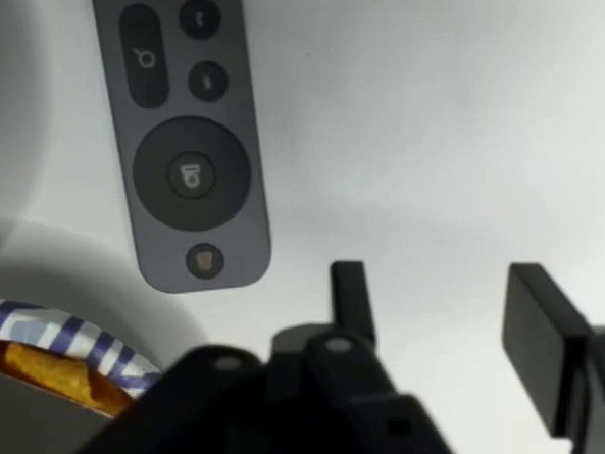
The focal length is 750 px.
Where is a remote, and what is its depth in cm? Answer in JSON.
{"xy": [173, 82], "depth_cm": 24.3}
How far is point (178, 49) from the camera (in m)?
0.24
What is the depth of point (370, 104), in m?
0.25
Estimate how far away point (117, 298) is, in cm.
26.9
